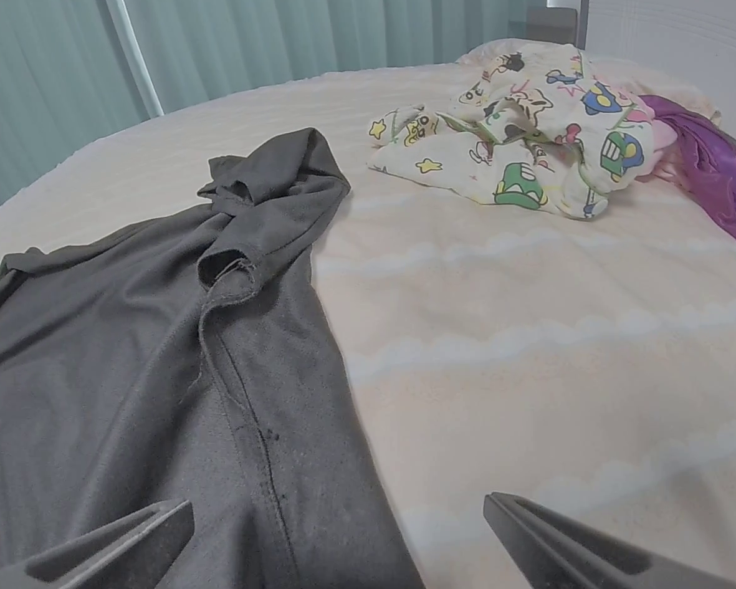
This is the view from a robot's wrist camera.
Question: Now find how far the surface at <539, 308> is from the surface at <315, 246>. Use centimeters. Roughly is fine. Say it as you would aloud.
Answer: fifteen centimetres

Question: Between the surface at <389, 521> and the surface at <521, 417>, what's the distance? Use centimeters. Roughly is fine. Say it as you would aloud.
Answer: seven centimetres

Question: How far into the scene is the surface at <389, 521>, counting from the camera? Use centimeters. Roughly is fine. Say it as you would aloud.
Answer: ten centimetres

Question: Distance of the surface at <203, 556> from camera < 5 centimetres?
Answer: no

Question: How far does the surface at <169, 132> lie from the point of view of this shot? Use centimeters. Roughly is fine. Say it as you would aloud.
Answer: sixty-seven centimetres

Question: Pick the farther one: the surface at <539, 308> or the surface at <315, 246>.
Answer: the surface at <315, 246>

